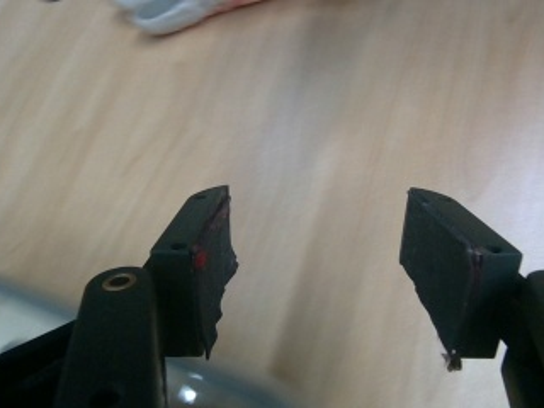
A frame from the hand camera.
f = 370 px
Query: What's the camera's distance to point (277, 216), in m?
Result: Roughly 0.229 metres.
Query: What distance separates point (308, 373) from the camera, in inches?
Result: Its depth is about 7.8 inches.
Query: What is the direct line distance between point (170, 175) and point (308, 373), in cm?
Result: They're about 15.4 centimetres apart.
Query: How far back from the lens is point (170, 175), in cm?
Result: It's roughly 25.7 centimetres from the lens.
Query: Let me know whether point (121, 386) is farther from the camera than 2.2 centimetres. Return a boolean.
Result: True
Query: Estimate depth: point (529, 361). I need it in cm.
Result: 6.3 centimetres, roughly.
